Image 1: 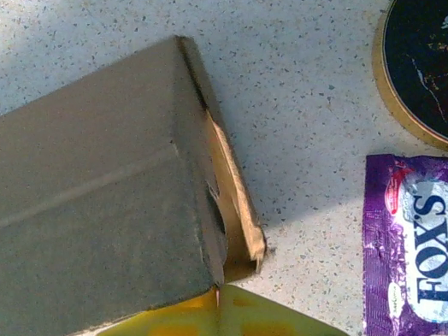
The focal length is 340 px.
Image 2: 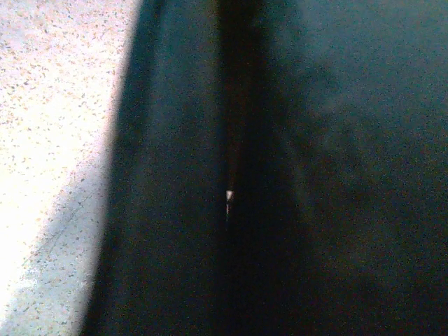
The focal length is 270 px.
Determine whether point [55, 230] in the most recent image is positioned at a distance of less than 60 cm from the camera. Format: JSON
{"value": true}
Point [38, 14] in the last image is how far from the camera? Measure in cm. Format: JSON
{"value_cm": 27.6}
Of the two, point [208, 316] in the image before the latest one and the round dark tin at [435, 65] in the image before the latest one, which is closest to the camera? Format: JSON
{"value": "point [208, 316] in the image before the latest one"}
